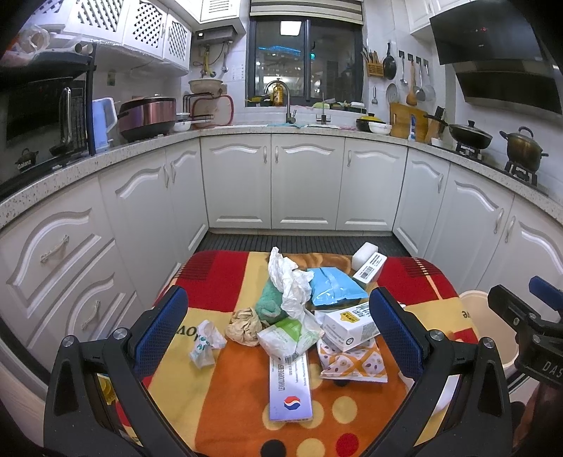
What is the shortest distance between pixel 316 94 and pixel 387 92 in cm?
64.7

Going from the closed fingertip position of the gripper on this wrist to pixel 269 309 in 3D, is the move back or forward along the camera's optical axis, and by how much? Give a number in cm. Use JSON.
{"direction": "forward", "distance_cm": 13.9}

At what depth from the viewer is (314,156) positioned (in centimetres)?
128.1

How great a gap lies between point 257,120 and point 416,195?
135.6 centimetres

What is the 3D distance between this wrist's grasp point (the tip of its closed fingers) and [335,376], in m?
0.163

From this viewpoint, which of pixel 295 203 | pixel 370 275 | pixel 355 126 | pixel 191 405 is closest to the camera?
pixel 191 405

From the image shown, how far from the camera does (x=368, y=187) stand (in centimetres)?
136.1

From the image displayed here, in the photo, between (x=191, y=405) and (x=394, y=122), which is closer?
(x=191, y=405)

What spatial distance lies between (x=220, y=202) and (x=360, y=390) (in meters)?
1.394

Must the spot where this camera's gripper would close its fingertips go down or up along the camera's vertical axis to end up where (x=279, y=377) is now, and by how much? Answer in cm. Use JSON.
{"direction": "down", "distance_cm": 13.6}

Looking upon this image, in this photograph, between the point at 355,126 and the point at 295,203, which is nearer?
the point at 295,203

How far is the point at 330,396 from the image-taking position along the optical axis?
0.645 ft

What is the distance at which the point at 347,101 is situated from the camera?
1.662 meters

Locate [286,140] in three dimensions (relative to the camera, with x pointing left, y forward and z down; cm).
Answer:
(-4.7, 123.5, -54.3)

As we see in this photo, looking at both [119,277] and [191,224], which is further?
[191,224]

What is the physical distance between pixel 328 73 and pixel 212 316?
2.076 m

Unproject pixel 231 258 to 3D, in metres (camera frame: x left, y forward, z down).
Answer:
(0.099, 0.450, 0.062)

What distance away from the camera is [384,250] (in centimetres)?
137.5

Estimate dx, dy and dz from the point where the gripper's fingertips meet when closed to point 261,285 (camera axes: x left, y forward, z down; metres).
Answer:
(0.031, 0.251, 0.066)

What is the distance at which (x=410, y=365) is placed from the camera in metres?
0.060

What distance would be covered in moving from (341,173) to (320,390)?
1.300 meters

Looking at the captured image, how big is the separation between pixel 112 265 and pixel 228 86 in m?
1.659

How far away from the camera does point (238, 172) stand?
1.338 metres

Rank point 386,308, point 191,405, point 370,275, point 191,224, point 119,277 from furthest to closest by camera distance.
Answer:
point 191,224
point 119,277
point 370,275
point 191,405
point 386,308

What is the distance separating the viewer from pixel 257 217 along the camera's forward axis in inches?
58.85

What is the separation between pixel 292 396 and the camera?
185 millimetres

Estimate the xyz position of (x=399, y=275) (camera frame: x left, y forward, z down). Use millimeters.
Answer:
(-252, 394, 95)
